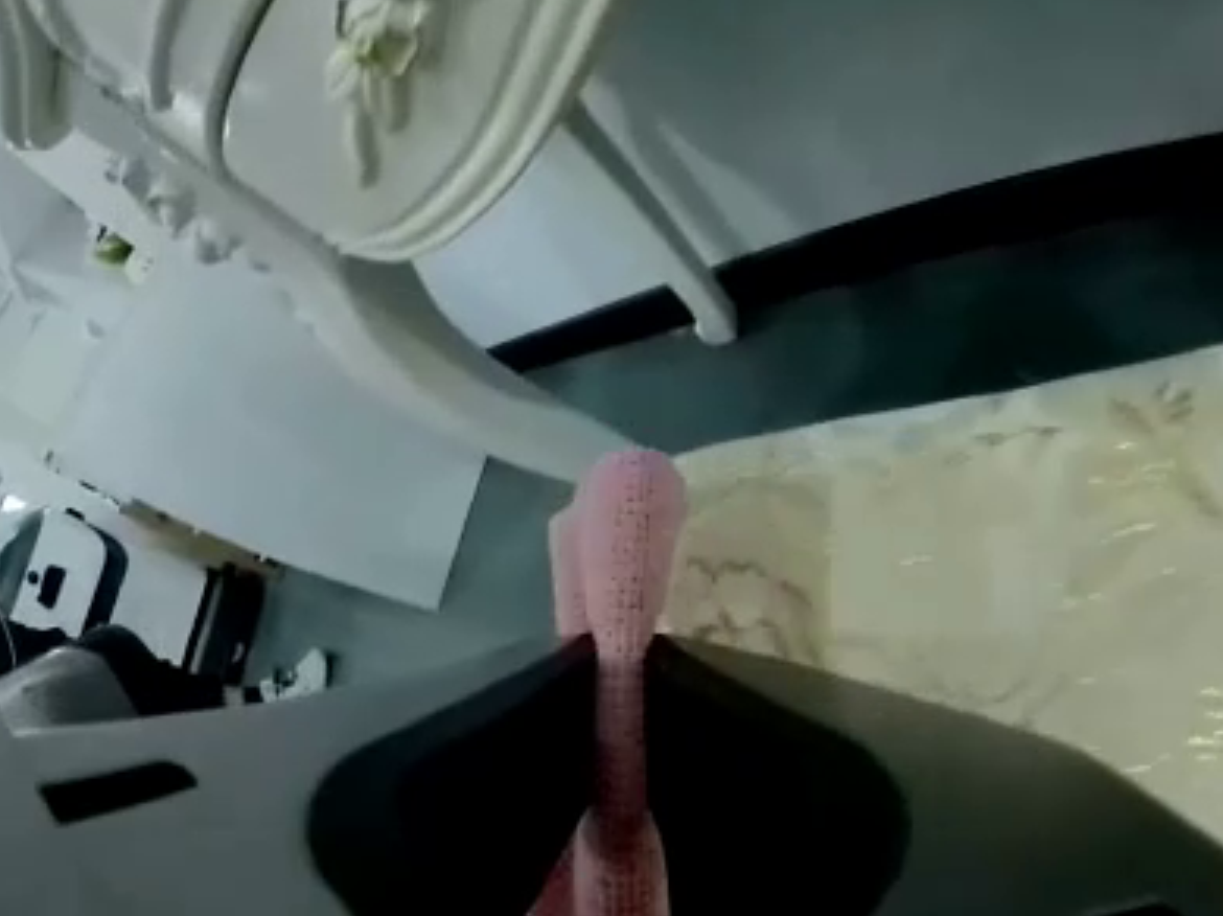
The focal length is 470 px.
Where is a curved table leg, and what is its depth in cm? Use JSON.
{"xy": [374, 318], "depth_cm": 26.0}
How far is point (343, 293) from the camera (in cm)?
24.2
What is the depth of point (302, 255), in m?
0.224
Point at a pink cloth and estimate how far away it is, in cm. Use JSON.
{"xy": [641, 497], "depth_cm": 10.6}
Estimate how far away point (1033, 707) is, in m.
0.067
